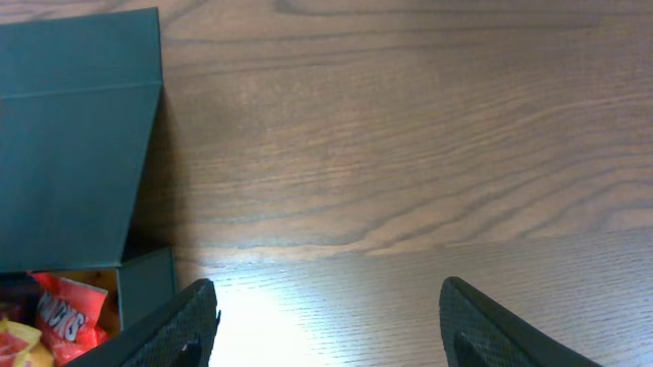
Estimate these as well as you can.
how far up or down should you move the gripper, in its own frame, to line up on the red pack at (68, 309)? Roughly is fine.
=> down 13 centimetres
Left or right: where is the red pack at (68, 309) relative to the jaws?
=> left
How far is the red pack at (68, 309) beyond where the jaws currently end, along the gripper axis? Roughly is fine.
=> 12 centimetres
